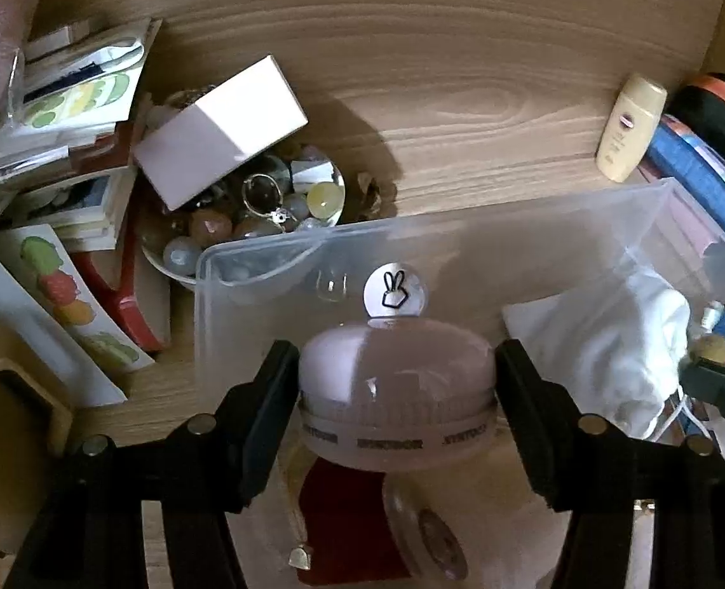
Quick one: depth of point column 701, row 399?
The depth is 111 mm.
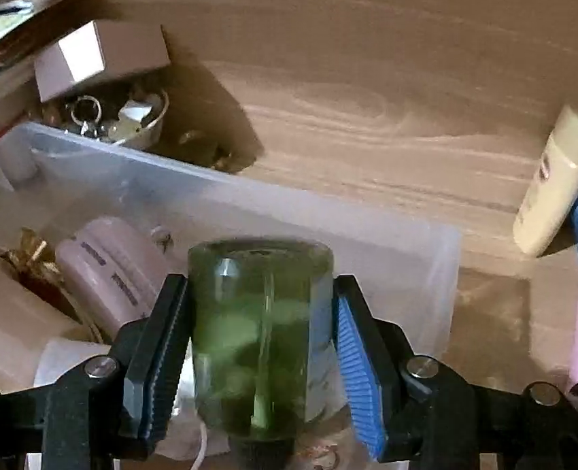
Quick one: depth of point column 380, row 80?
The depth is 253 mm.
